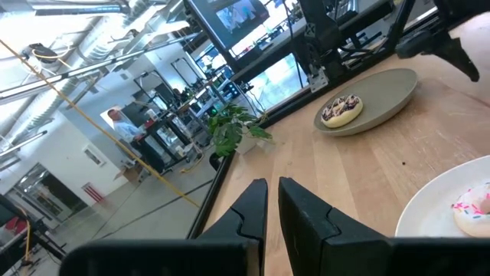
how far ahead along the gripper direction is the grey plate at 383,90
36.8 centimeters
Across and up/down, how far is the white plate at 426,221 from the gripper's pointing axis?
Right 15.6 centimeters, down 9.3 centimeters
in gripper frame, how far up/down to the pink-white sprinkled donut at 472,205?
Down 6.5 centimeters
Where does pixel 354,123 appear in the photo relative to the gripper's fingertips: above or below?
Above
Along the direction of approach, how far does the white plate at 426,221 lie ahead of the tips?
9.3 centimeters
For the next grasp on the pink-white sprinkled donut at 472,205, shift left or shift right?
Right
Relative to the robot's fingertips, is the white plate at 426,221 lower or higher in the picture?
Lower
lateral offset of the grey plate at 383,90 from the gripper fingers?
Right 24.4 centimeters
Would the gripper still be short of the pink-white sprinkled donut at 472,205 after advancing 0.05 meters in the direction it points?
Yes
